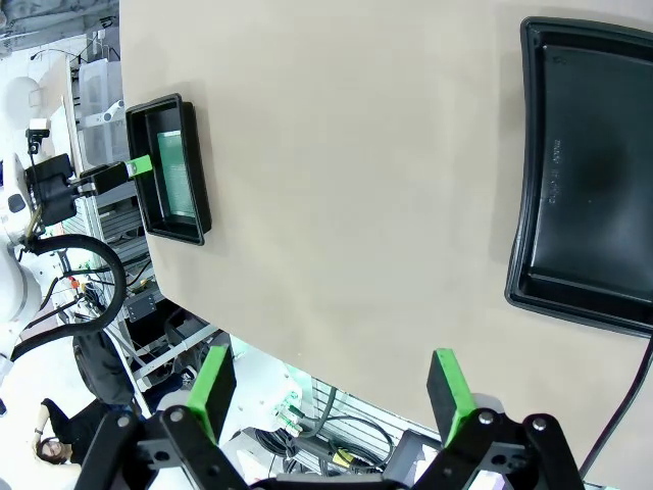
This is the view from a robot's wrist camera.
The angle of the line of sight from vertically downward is 43°.
